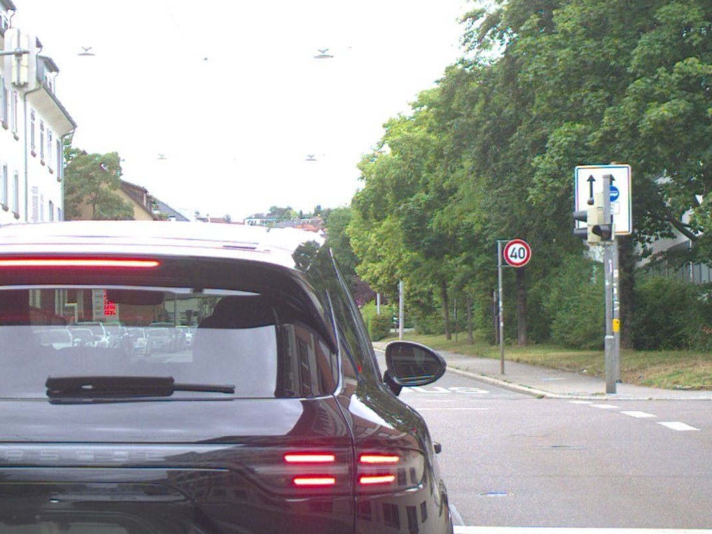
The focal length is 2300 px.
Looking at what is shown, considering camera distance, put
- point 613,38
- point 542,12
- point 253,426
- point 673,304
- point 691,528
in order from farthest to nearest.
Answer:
point 673,304 > point 542,12 > point 613,38 > point 691,528 > point 253,426

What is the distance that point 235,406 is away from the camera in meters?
5.38

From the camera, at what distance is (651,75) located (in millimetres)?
43737

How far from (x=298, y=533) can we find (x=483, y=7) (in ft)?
188

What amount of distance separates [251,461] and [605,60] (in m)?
39.9

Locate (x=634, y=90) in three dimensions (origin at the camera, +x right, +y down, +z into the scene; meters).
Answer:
(5.33, -3.35, 44.10)

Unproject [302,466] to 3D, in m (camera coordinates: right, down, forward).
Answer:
(-0.13, 0.47, 5.40)

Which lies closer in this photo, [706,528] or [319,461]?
[319,461]

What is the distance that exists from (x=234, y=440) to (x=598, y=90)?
42.4 m

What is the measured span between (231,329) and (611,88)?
3894cm

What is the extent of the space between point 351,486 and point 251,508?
24cm

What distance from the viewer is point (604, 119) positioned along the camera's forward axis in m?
46.7

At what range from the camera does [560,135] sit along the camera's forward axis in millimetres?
51275

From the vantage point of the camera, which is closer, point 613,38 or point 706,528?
point 706,528

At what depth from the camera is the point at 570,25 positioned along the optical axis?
5210 cm

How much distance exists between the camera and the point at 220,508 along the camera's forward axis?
546cm

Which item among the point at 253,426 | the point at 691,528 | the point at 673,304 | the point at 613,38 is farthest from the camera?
the point at 673,304

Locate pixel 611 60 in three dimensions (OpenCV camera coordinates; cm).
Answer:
(485, -391, 4380)

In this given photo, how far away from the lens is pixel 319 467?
5.42 meters

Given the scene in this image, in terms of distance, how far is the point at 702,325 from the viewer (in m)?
60.6

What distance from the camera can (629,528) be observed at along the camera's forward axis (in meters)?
14.5

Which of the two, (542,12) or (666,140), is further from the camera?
(542,12)

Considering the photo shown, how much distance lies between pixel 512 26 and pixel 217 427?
48.4 metres
